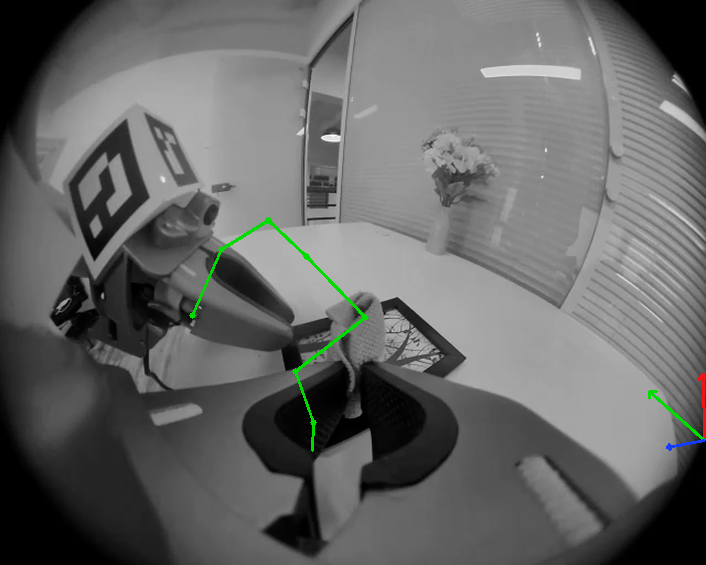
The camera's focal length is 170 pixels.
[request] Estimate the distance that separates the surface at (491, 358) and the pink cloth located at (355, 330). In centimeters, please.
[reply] roughly 16.6 cm
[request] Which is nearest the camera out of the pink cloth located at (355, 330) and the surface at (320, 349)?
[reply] the pink cloth located at (355, 330)
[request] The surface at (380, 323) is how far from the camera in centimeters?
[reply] roughly 11.6 cm
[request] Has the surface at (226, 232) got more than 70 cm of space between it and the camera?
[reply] yep
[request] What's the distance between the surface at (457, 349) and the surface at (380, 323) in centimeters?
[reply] roughly 9.9 cm
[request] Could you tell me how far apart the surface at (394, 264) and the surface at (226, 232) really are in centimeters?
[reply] roughly 171.3 cm
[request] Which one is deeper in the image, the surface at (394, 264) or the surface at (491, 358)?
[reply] the surface at (394, 264)
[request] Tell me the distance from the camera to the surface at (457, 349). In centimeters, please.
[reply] roughly 14.6 cm
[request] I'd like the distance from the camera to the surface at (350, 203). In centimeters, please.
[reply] roughly 87.6 cm
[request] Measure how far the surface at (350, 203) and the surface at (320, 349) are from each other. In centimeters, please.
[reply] roughly 87.9 cm
